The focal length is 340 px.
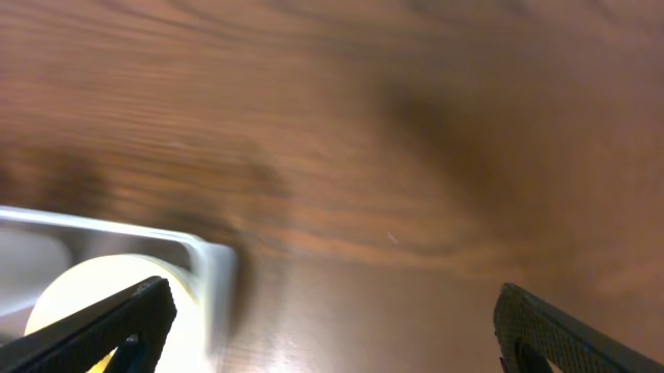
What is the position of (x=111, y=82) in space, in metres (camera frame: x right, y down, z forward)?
(-0.210, -0.099, 0.322)

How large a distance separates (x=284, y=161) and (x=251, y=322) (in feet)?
0.474

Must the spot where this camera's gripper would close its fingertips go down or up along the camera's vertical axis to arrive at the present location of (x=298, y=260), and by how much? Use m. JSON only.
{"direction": "down", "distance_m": 0.031}

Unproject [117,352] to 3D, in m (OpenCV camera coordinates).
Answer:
(-0.052, 0.041, 0.082)

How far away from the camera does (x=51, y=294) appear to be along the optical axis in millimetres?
231

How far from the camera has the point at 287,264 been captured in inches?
11.62

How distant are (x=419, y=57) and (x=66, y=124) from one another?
341 millimetres

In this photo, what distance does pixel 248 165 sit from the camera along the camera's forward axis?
0.307 metres

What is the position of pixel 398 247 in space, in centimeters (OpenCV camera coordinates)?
(6.1, 5.4, 29.4)

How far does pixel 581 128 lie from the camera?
0.300 m

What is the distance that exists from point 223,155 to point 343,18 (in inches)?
6.82

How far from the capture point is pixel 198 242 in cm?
30.0

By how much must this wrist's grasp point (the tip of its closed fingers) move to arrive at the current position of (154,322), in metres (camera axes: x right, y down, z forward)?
(-0.045, 0.001, -0.008)

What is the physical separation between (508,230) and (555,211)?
0.045 metres

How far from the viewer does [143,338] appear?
83 millimetres

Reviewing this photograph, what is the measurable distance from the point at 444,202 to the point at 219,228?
201 mm

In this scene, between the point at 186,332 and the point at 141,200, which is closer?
the point at 186,332

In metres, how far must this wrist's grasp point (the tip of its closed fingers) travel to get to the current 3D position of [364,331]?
0.213

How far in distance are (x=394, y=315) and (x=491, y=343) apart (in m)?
0.083

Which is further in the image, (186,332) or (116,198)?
(116,198)

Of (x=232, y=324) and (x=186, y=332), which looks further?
(x=232, y=324)

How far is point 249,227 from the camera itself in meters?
0.300

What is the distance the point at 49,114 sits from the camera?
1.053ft

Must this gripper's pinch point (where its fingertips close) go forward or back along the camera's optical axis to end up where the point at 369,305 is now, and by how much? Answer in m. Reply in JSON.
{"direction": "forward", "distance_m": 0.194}

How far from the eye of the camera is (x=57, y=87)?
12.75 inches
